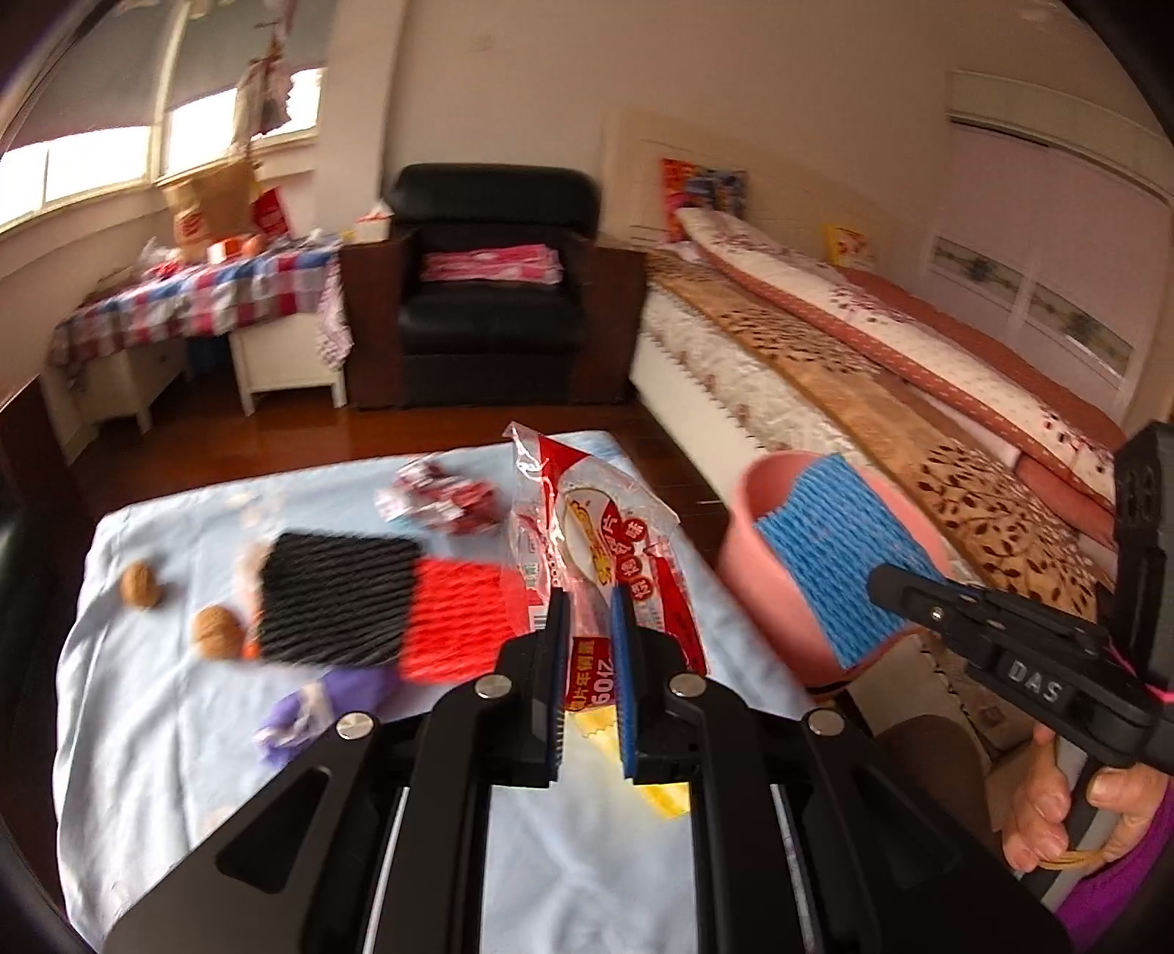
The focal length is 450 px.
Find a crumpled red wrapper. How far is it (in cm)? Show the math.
Location: (448, 503)
Endpoints: (390, 485), (500, 506)
Size in pixels = sqrt((500 - 390)^2 + (506 - 485)^2) = 112 px
True size: about 8.1 cm
Depth = focal length * true size / size in pixels = 450 * 8.1 / 112 = 32.5 cm
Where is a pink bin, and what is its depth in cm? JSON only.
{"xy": [764, 588], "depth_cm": 31.6}
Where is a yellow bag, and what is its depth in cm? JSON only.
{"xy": [661, 797], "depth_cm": 18.0}
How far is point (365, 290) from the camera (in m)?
1.07
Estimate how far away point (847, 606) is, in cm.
17.4
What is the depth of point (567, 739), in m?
0.22
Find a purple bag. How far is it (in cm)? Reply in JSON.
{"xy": [323, 705], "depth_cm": 17.4}
